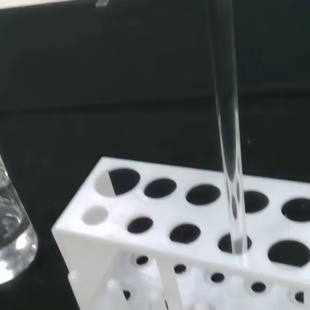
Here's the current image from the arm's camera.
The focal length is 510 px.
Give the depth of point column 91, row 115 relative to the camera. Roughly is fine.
57 centimeters
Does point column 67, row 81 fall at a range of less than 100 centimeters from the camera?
yes
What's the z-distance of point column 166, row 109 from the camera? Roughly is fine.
55 centimeters
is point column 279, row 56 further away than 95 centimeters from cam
no
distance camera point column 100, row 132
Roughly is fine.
54 centimeters
